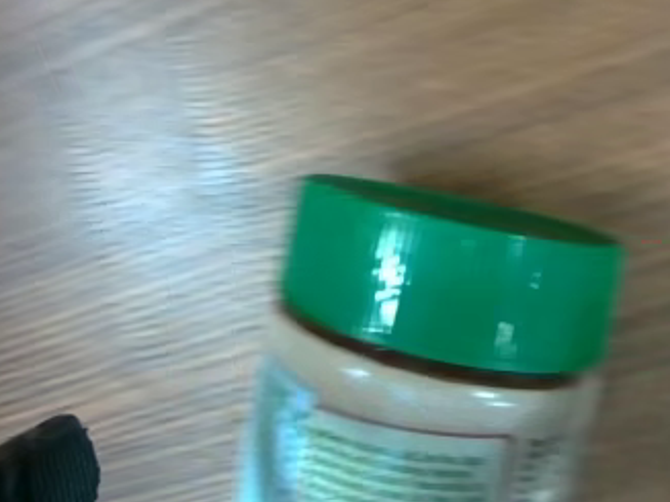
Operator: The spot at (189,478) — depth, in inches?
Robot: 7.8 in.
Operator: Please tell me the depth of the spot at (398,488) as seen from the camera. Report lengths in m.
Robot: 0.117 m.
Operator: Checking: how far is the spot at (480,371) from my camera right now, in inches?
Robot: 4.6 in.
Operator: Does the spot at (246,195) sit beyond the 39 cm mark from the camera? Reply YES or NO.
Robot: NO.
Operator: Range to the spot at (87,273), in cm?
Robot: 19.9 cm.
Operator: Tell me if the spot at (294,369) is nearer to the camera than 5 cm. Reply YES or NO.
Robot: NO.
